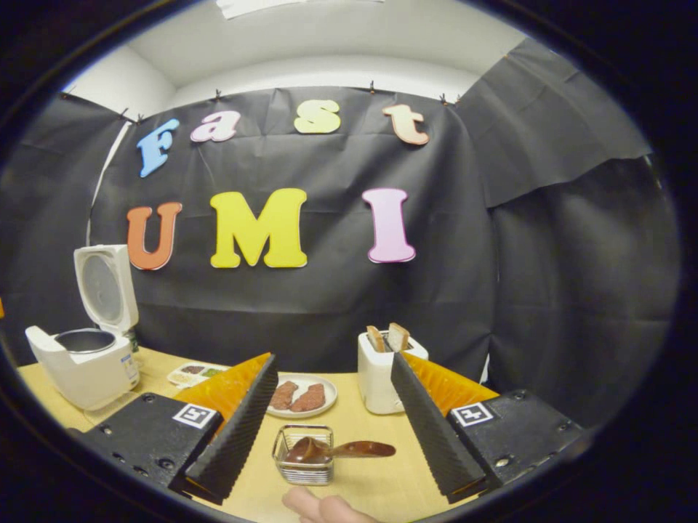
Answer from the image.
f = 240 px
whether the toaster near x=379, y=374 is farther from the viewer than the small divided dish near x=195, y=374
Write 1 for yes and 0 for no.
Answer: 0
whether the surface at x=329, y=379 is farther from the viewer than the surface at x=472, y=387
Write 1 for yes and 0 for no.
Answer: 1
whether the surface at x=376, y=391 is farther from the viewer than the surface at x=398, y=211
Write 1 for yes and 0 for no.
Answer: 0
